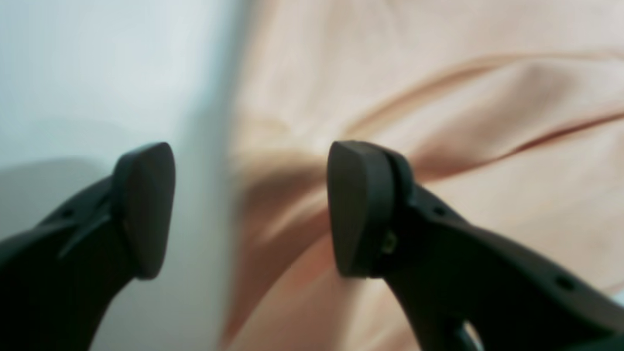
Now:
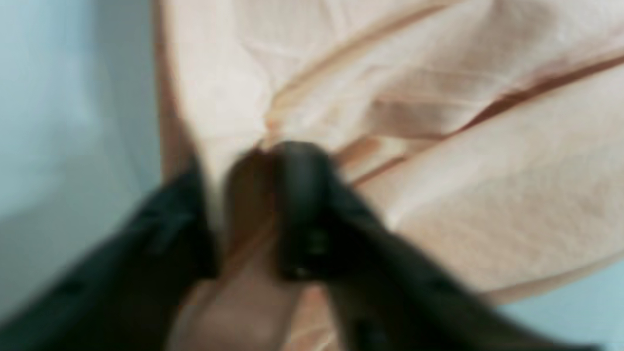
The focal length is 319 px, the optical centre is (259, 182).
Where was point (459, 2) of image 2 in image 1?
[480, 74]
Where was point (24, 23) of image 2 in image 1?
[140, 81]
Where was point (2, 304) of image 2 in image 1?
hidden
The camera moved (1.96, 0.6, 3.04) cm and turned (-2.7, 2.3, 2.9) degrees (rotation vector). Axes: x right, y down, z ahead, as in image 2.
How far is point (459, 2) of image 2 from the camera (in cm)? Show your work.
In image 1: (480, 74)
Lens distortion: small
Corrected for the turn = (480, 74) rotated by (2.7, -2.3, -2.9) degrees = (459, 49)
Shift in y = 49 - 2 = 47 px
Pixels from centre = 49 - 182 = -133 px
Depth = (focal length · move down - pixels from centre · move ahead) / shift = (319 · 0.6 - (-133) · 3.04) / 47 = (191.4 - (-404.32)) / 47 = 595.72 / 47 = 12.7 cm
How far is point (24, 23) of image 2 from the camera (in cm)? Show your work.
In image 1: (140, 81)
Lens distortion: small
Corrected for the turn = (140, 81) rotated by (2.7, -2.3, -2.9) degrees = (118, 69)
Shift in x = 118 - 24 = 94 px
Pixels from centre = 118 - 259 = -141 px
Depth = (focal length · move right - pixels from centre · move ahead) / shift = (319 · 1.96 - (-141) · 3.04) / 94 = (625.24 - (-428.64)) / 94 = 1053.88 / 94 = 11.2 cm
